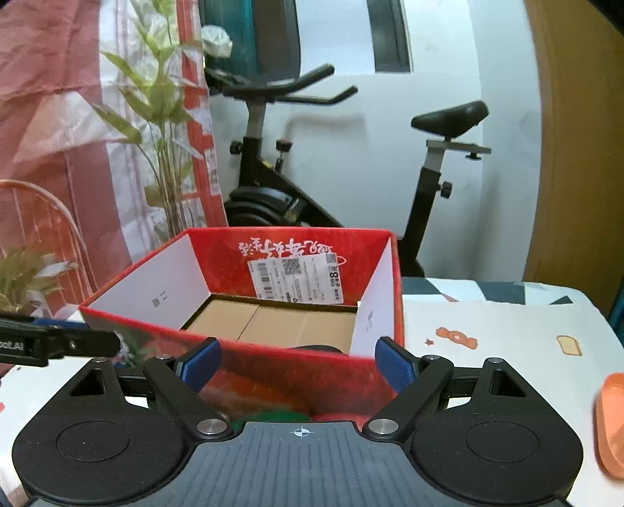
> How far off is the exercise bike at 265,202 from the leafy plant at 156,129 (millimetres)? Answer in a sentence.
I get 456 mm.
> Depth of the exercise bike at 265,202 from the viewer (millimetres)? Tell me briefly.
Around 971 mm.
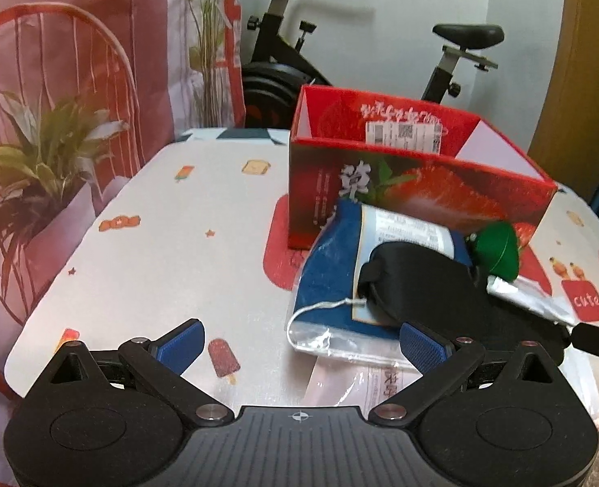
> How far off is the black eye mask at 437,277 from the open red strawberry box at 421,179 (millimetres)? Answer in a sentence.
I get 102 mm.
> Depth of the spot at pixel 185,205 from the viewer (millimetres)? Tell me briefly.
Around 391 mm.
